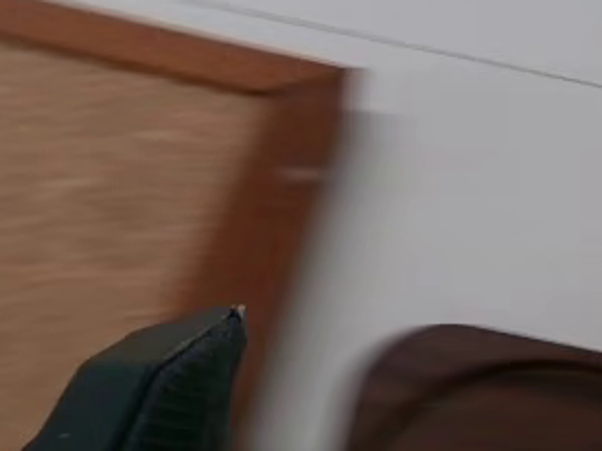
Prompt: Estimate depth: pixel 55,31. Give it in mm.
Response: 212 mm

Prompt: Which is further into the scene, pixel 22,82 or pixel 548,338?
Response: pixel 22,82

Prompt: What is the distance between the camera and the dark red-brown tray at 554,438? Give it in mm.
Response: 150 mm

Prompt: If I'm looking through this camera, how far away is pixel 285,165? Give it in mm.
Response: 185 mm

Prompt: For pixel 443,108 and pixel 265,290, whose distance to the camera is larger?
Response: pixel 443,108

